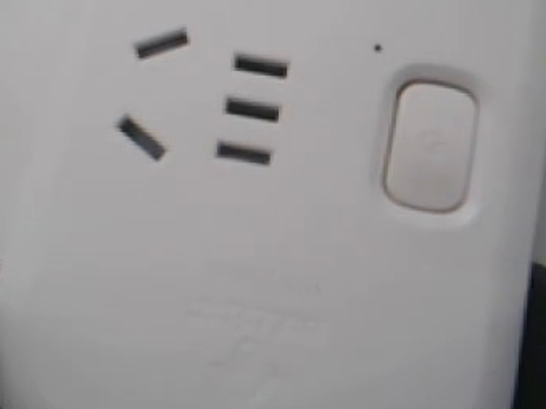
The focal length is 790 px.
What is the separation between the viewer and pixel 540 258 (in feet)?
0.439

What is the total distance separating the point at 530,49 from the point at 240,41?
4.0cm

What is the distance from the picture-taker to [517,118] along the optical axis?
0.108 m

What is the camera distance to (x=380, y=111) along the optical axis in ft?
0.351

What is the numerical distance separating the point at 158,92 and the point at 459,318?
4.9 centimetres

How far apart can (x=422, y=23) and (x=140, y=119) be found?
0.041 metres

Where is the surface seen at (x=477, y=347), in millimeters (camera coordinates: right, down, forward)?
(26, 18, 104)

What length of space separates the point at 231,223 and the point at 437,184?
28 millimetres

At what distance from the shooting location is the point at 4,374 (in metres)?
0.099

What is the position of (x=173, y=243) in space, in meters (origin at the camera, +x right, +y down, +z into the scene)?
(-0.013, 0.005, 0.103)

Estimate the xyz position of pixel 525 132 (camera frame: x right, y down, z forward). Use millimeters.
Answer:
(34, -10, 108)

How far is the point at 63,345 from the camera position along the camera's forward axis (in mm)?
98

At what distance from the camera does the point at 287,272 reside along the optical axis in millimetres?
104

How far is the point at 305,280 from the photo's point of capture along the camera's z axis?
10.4 cm

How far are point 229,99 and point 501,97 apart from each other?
3.7 cm

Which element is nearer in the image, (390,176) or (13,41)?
(390,176)

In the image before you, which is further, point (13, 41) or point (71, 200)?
point (13, 41)

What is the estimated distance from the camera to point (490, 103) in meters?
0.108

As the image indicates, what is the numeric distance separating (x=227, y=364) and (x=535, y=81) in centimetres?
5.6

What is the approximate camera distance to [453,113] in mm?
107
